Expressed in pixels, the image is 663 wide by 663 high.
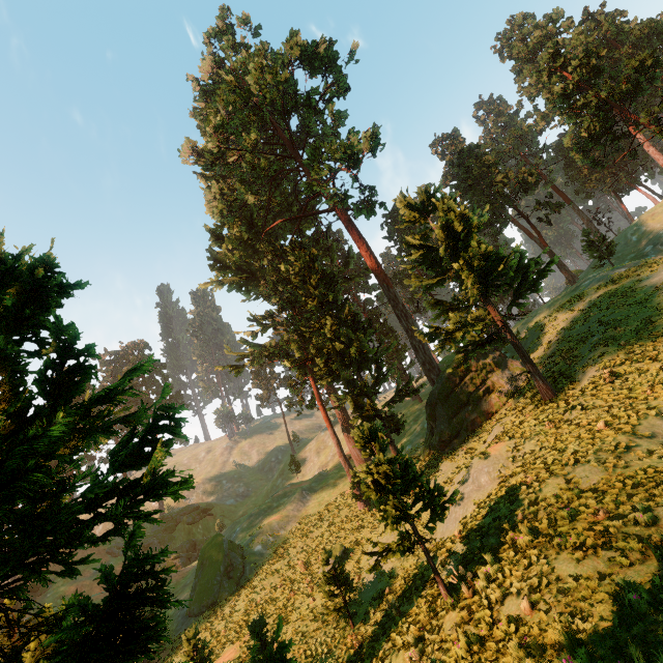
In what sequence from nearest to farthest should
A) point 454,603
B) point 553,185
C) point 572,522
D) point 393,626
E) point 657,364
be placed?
point 572,522, point 454,603, point 393,626, point 657,364, point 553,185

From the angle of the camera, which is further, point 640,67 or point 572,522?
point 640,67

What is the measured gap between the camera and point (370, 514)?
27.1 meters

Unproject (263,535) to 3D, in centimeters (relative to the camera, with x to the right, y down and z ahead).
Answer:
(-670, 2009, 3272)

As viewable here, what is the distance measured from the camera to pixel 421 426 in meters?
39.3

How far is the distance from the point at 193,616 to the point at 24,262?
114 feet

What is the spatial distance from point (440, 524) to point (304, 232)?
3887 centimetres

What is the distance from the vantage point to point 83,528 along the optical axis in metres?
3.20

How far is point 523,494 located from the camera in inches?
486

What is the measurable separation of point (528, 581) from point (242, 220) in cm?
4240

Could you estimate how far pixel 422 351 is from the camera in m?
31.5

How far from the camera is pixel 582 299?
2867 centimetres

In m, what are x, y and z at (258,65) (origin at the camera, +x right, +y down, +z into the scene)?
(-6.84, -24.87, 31.03)

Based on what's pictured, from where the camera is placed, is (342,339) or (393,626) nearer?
(393,626)

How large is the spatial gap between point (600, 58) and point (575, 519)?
1616 inches

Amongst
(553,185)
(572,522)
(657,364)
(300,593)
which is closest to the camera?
(572,522)

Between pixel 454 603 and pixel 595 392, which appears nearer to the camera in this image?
pixel 454 603

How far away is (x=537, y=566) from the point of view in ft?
29.1

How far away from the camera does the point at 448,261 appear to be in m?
20.5

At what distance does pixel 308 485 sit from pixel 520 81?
77195mm

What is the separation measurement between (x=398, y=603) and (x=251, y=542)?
862 inches

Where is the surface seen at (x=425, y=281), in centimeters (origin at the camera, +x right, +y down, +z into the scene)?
(665, -356, 2352)

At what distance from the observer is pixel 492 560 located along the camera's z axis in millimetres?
10195
